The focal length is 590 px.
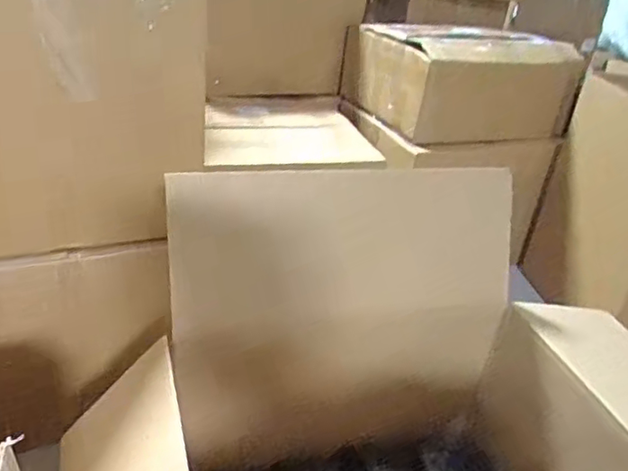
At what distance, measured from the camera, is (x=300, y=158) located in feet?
5.370

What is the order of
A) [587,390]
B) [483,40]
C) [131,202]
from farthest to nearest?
[483,40] > [131,202] > [587,390]

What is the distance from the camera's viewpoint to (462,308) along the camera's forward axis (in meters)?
0.970

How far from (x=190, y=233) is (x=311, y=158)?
58.1cm

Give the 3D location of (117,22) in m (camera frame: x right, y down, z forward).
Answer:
(-0.269, -0.291, 0.811)

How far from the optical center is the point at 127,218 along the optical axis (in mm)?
942

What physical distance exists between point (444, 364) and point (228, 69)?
1105mm

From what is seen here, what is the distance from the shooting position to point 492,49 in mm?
1585

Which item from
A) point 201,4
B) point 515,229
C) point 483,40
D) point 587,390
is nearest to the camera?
point 587,390

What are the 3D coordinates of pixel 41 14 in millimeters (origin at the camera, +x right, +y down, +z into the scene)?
(-346, -280, 753)

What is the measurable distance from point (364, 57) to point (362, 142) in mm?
301

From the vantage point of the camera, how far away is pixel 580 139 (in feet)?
5.279

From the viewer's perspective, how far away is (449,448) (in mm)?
920

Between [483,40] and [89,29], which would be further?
[483,40]

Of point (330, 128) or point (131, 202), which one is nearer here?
point (131, 202)

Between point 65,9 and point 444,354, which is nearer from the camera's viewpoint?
point 65,9

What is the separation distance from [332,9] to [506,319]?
1.128 m

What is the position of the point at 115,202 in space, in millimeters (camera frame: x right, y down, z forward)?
(-309, -51, 923)

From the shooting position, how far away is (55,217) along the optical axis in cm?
88.7

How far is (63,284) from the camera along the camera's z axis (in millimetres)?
928

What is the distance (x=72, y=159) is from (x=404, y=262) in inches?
22.33

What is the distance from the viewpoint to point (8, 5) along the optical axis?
0.738 m

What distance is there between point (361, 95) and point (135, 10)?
3.185 feet
